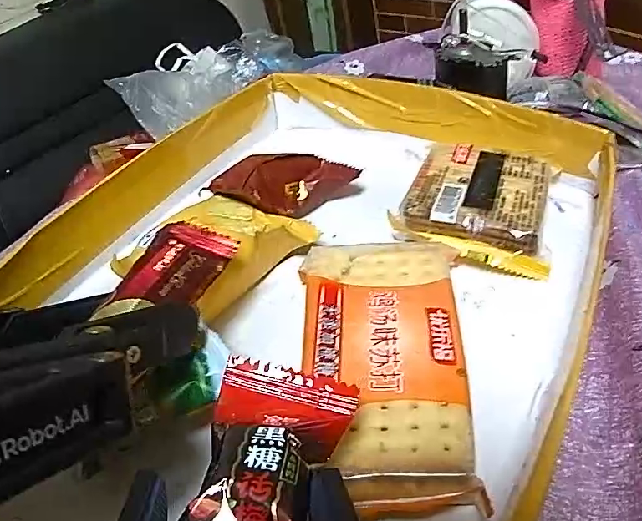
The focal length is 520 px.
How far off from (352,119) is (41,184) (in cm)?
85.3

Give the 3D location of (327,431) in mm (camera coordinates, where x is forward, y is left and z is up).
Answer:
(128, -2, -44)

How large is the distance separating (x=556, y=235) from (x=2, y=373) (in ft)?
0.797

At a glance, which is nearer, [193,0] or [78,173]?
[78,173]

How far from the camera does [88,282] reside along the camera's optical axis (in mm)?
246

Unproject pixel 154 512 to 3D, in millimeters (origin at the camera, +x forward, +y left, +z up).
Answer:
(89, 32, -49)

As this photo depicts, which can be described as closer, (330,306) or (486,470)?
(486,470)

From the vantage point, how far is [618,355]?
0.180m

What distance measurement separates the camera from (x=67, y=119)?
1.021 m

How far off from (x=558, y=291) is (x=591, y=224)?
6.5cm

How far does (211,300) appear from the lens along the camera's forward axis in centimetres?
19.1

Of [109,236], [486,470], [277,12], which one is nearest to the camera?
[486,470]

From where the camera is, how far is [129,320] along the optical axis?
0.456ft

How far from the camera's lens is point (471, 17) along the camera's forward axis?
42.9 centimetres

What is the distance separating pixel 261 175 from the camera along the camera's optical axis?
25.3 centimetres

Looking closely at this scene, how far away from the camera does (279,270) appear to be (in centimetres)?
23.5

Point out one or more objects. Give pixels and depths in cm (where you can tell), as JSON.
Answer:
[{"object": "box", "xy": [566, 371]}, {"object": "red candy packet", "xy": [257, 497], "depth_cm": 10.4}]

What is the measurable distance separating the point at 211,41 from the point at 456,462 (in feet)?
4.491
